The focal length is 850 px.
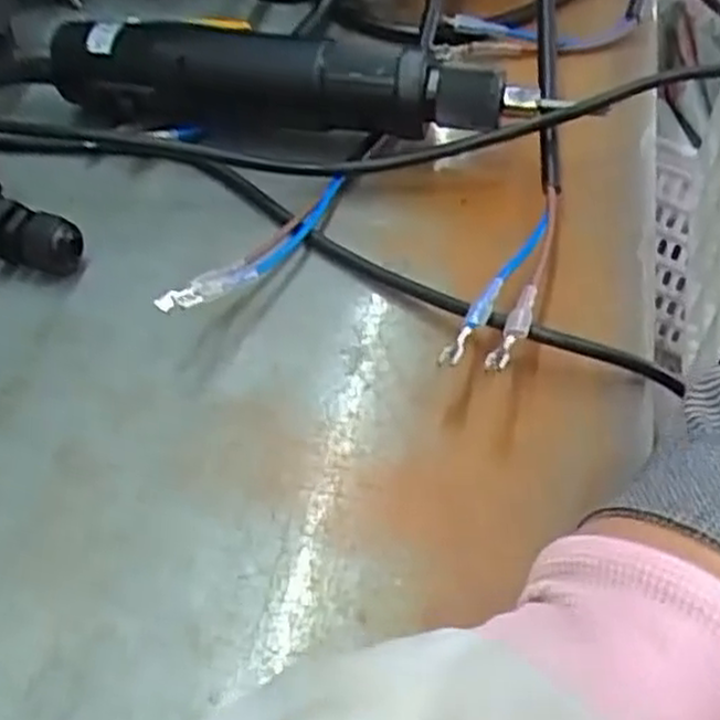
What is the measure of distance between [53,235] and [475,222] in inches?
7.13

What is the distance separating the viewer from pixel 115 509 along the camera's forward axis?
0.924 ft

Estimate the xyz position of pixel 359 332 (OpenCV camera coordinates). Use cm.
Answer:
(0.0, -1.0, 33.1)

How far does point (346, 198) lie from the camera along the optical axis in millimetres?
381

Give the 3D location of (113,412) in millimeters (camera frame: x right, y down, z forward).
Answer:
(-89, 19, 307)

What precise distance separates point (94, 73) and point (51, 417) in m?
0.183

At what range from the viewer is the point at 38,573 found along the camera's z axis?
0.876ft

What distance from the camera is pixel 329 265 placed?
355mm

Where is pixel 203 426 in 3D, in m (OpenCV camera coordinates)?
(-0.055, 0.024, 0.301)

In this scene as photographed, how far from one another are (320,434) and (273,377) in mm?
33

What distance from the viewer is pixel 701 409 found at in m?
0.219

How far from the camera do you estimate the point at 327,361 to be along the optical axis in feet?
1.057

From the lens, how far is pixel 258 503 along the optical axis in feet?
0.924

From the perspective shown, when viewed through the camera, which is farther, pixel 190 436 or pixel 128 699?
pixel 190 436

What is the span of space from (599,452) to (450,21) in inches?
10.93

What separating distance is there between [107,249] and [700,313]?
639 mm

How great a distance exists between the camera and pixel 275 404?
309 mm

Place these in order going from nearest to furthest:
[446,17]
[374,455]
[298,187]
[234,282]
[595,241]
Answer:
[374,455] → [234,282] → [298,187] → [595,241] → [446,17]

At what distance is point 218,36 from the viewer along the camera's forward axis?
40.0cm

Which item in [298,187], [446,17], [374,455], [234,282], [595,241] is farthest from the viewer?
[446,17]

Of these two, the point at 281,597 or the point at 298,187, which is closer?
the point at 281,597

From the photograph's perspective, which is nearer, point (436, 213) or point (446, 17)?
point (436, 213)

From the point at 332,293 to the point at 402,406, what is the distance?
0.219 feet
